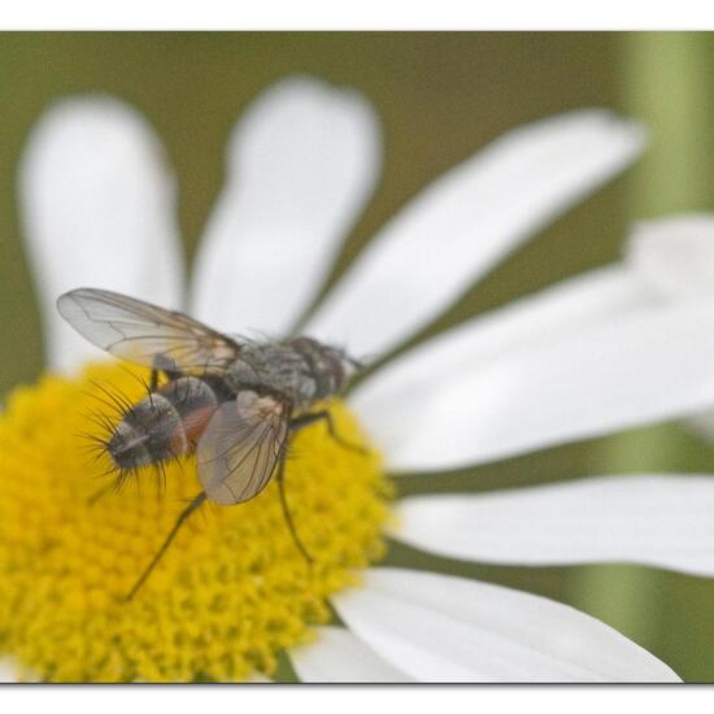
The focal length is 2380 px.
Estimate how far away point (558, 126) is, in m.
0.095
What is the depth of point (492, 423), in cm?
8.5
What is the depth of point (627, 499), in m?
0.079
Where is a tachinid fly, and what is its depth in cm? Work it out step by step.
Position in the image: (210, 397)
Opposite edges: (57, 307), (358, 449)
Apparent span = sqrt((358 - 57)^2 + (449 - 307)^2) = 333 px
Real span: about 1.1 cm
Distance = focal length * real span / apparent span = 2380 * 1.1 / 333 = 7.9 cm
